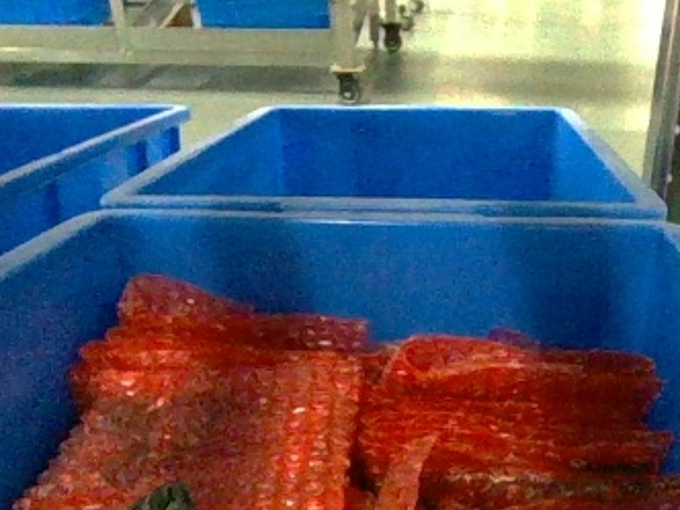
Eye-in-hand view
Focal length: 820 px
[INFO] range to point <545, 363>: 40.0 cm
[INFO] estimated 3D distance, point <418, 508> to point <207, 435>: 10.3 cm
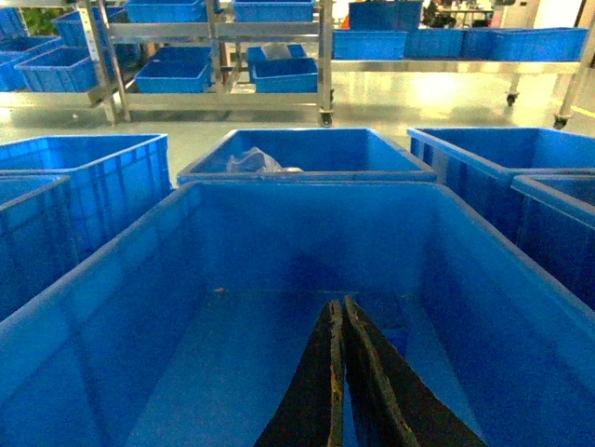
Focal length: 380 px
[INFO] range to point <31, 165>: 85.8 cm
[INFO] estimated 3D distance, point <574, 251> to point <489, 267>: 14.2 cm
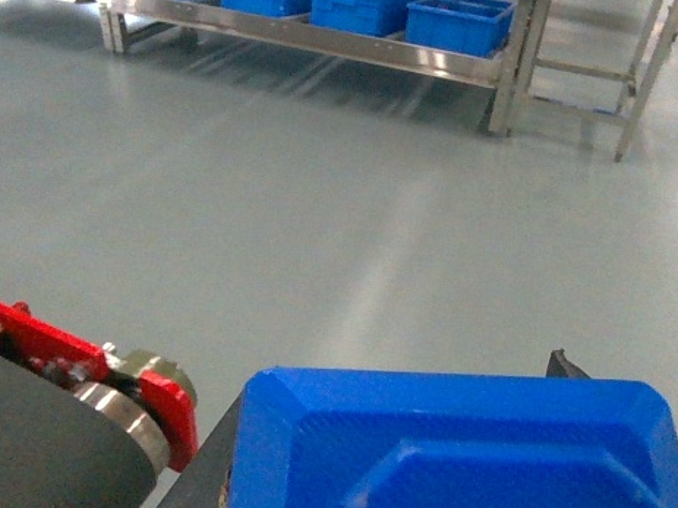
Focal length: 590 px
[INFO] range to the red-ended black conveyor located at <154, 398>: 39.8 cm
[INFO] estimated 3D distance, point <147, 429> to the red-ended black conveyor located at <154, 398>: 2.1 cm
